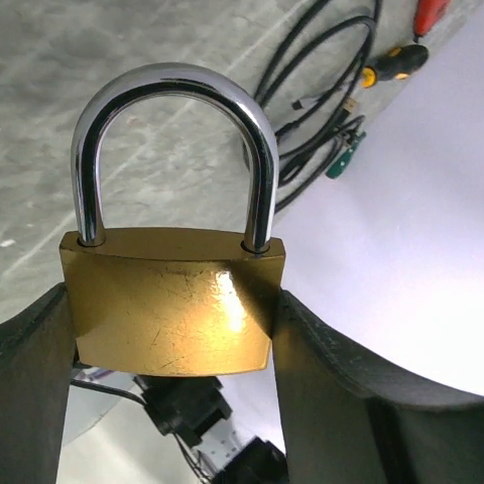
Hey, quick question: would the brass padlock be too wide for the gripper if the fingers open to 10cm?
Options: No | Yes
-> No
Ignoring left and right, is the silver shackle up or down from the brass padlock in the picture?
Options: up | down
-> up
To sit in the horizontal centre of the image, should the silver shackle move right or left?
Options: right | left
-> right
